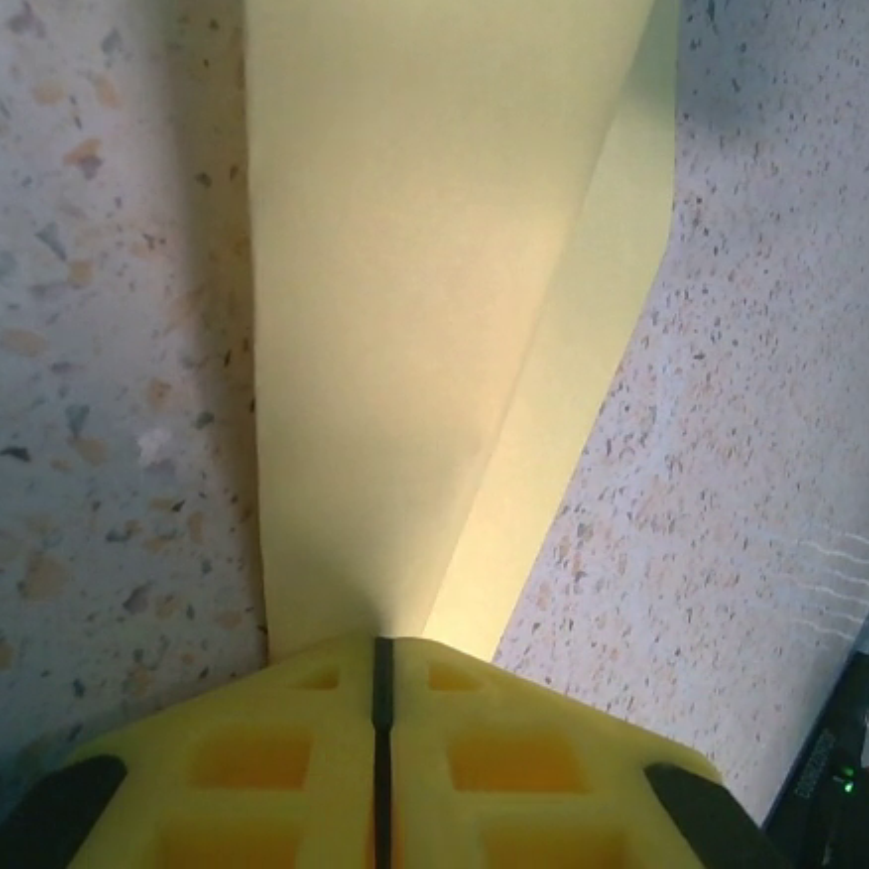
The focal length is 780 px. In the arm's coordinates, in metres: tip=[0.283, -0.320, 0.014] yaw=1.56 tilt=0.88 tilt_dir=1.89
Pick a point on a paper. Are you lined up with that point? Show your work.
Paper: at (437, 64)
Spot straight below the gripper: (352, 659)
Error right in the picture ≈ 0.002 m
Error up in the picture ≈ 0.069 m
Picture right, in the arm's axes = (cos(yaw), sin(yaw)) = (cos(1.56), sin(1.56)) = (0.011, 1.000)
Picture up, in the arm's axes = (-sin(yaw), cos(yaw)) = (-1.000, 0.011)
Move = error right × picture right + error up × picture up = 0.002 × (0.011, 1.000) + 0.069 × (-1.000, 0.011) = (-0.069, 0.003) m
New position = tip + move = (0.283, -0.320) + (-0.069, 0.003) = (0.214, -0.317) m
Length of the move = √((-0.069)² + 0.003²) = 0.069 m
Lined up (within 0.02 m)? 0.069 ≥ 0.02, so no
